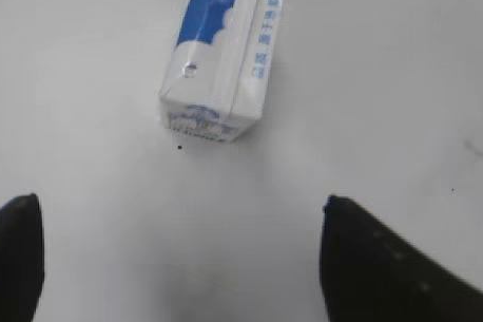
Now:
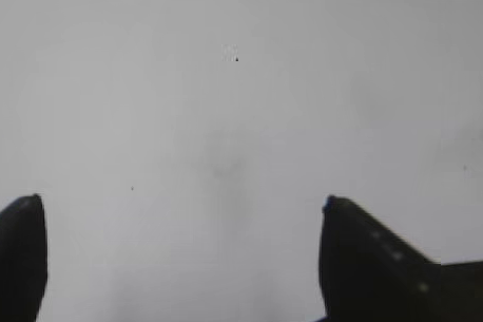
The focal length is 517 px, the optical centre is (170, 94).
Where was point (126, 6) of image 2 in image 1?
[77, 143]
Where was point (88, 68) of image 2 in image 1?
[56, 232]
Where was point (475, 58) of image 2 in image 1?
[465, 98]
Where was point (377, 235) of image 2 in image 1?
on the gripper
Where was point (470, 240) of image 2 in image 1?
out of view
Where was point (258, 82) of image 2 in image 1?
[246, 194]
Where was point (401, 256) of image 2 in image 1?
on the gripper
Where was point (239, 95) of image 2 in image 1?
[230, 215]
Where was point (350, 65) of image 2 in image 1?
[338, 145]
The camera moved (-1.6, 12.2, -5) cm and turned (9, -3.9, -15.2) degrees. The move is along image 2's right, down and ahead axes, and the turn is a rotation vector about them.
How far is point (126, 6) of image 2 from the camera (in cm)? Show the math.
Match in image 1: (77, 143)
Lens distortion: small
With the camera's turn undone = (77, 143) rotated by (-9, 3.9, 15.2) degrees = (90, 203)
Parallax in y = 203 - 6 = 197 px
Pixels from centre = 203 - 94 = 109 px
Depth = (focal length · move down - pixels from centre · move ahead) / parallax = (517 · 12.2 - 109 · (-5)) / 197 = (6307.4 - (-545)) / 197 = 6852.4 / 197 = 34.8 cm
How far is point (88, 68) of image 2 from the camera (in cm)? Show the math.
Match in image 1: (56, 232)
Lens distortion: small
With the camera's turn undone = (56, 232) rotated by (-9, 3.9, 15.2) degrees = (43, 287)
Parallax in y = 287 - 68 = 219 px
Pixels from centre = 287 - 94 = 193 px
Depth = (focal length · move down - pixels from centre · move ahead) / parallax = (517 · 12.2 - 193 · (-5)) / 219 = (6307.4 - (-965)) / 219 = 7272.4 / 219 = 33.2 cm
